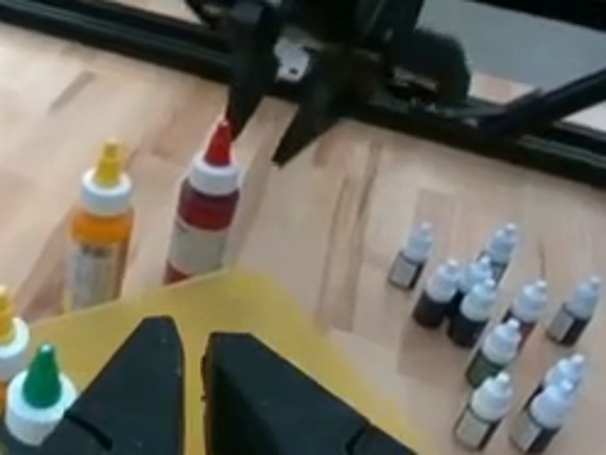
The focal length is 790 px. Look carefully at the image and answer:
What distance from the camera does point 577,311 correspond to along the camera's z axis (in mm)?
544

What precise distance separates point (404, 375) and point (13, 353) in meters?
0.262

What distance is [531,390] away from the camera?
1.693 feet

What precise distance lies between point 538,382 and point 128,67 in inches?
17.08

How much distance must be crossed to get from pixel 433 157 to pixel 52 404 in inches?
19.39

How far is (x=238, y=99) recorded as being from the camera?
0.506 meters

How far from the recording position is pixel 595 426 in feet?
1.652

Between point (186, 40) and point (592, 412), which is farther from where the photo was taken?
point (186, 40)

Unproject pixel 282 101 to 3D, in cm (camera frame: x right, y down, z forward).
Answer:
(-2.2, -11.5, 73.2)

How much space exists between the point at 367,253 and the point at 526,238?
0.138 metres

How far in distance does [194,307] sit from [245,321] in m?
0.032

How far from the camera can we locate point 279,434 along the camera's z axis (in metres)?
0.074

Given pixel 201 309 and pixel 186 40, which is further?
pixel 186 40

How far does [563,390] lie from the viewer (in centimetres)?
45.7

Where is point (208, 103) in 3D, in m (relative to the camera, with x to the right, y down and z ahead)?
(-0.085, -0.110, 0.704)

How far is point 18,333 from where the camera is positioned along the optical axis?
1.019 feet

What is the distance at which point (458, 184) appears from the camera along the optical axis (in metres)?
0.690

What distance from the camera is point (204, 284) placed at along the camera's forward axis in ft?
1.370

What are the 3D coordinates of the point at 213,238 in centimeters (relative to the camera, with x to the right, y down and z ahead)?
(-5.4, 0.6, 46.9)

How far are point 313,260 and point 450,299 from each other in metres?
0.094

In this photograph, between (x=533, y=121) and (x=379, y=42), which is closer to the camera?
(x=379, y=42)
